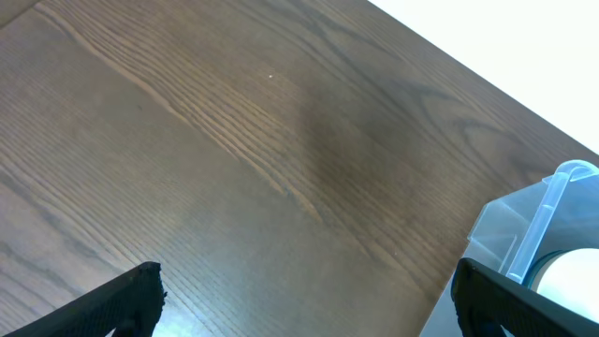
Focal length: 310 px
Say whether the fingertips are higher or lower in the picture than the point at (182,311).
In the picture, the fingertips appear higher than the point at (182,311).
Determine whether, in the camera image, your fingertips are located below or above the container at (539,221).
In the camera image, the fingertips are below the container at (539,221).
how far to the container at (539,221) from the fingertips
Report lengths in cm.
That's about 30.2 cm.
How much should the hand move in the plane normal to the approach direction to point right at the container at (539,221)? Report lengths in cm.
You'd move 23.0 cm to the right and 10.0 cm down.
